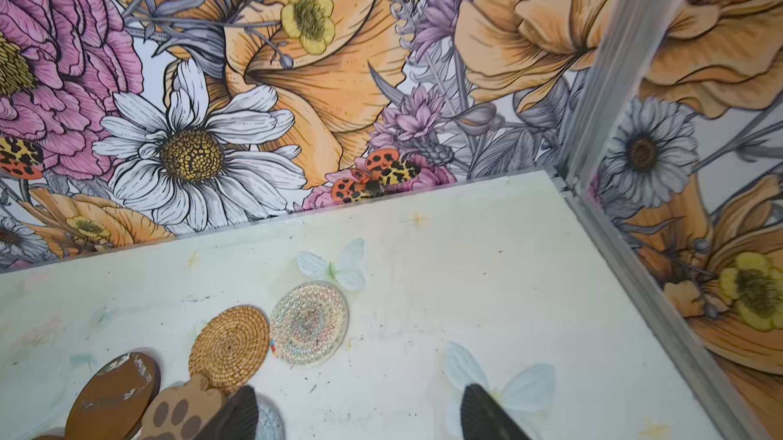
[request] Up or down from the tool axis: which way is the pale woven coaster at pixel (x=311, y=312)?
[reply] down
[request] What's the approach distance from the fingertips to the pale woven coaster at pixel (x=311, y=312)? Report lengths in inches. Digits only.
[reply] 9.2
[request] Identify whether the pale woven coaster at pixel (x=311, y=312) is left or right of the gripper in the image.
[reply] left
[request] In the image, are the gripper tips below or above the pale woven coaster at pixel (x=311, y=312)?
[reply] below
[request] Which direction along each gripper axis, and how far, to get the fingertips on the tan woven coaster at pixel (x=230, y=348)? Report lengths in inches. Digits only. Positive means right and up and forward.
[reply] [-6.6, -8.0, 8.2]
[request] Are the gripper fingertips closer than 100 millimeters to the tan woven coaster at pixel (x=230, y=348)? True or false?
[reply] false
